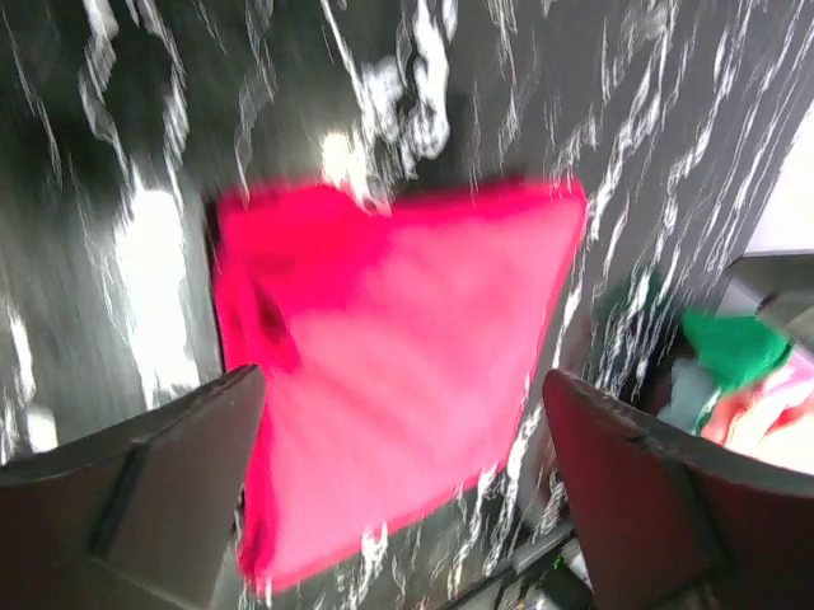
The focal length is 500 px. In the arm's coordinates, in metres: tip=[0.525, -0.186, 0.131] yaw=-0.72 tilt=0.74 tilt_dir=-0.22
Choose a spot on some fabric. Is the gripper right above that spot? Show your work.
Fabric: pixel (394, 329)
Where the gripper would land: (269, 267)
Offset right in the image: about 0.058 m
Offset up in the image: about -0.050 m
Image right, in the arm's axes = (cos(yaw), sin(yaw)) = (cos(-0.72), sin(-0.72)) = (0.752, -0.659)
Image up, in the arm's axes = (-sin(yaw), cos(yaw)) = (0.659, 0.752)
Move = offset right * image right + offset up * image up = 0.058 * (0.752, -0.659) + (-0.050) * (0.659, 0.752) = (0.011, -0.076) m
Goal = tip + move = (0.525, -0.186) + (0.011, -0.076) = (0.536, -0.262) m
Distance to move = sqrt(0.011^2 + (-0.076)^2) = 0.077 m
Lined up (within 0.02 m)? 0.077 >= 0.02, so no
